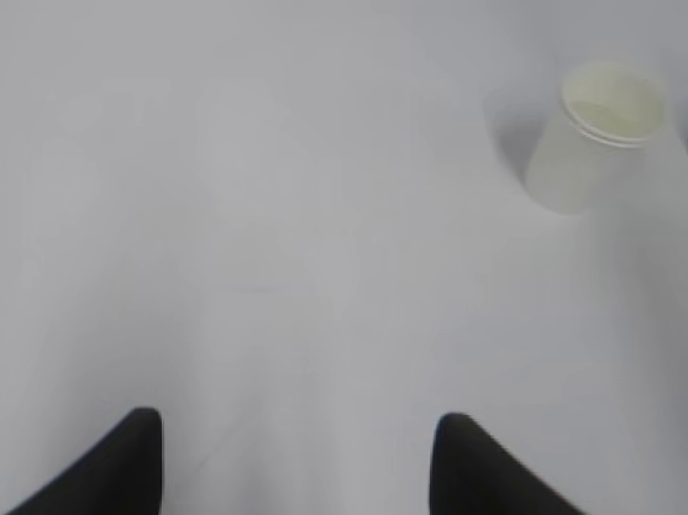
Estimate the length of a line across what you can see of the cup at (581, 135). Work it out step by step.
Physical size ≈ 5.6 cm
Edges: (550, 120), (630, 160)
Size in pixels = sqrt((630 - 550)^2 + (160 - 120)^2) = 89 px
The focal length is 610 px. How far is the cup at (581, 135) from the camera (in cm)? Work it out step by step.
Distance from the camera = focal length * physical size / size in pixels = 610 * 5.6 / 89 = 38.4 cm
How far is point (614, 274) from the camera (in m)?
0.42
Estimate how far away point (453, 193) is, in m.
0.45
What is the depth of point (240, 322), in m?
0.37
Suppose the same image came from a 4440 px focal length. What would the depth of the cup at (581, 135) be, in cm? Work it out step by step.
Distance from the camera = focal length * physical size / size in pixels = 4440 * 5.6 / 89 = 279.4 cm
